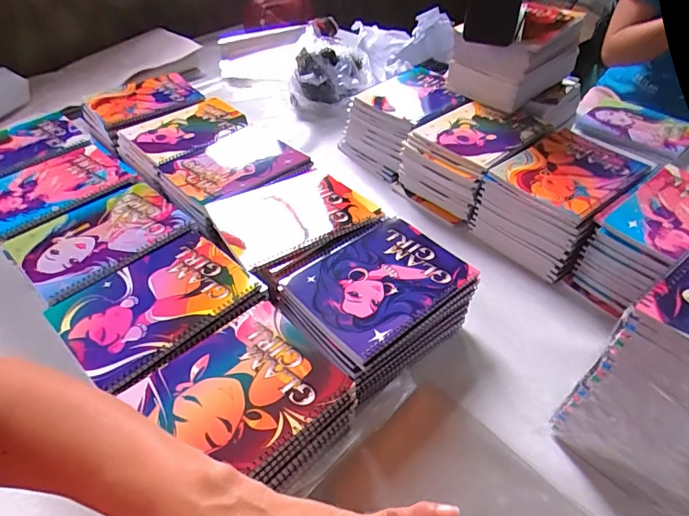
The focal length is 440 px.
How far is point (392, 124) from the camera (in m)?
0.810
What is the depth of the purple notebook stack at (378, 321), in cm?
56.4
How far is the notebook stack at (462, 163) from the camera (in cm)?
77.9
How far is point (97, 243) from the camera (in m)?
0.594
